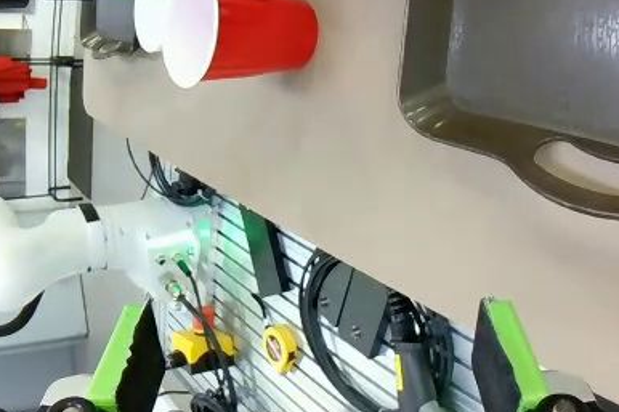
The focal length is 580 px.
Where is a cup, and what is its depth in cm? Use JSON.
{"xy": [231, 26], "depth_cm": 41.5}
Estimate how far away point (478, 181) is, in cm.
36.0
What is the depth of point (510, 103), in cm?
33.7
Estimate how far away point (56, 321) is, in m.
4.191
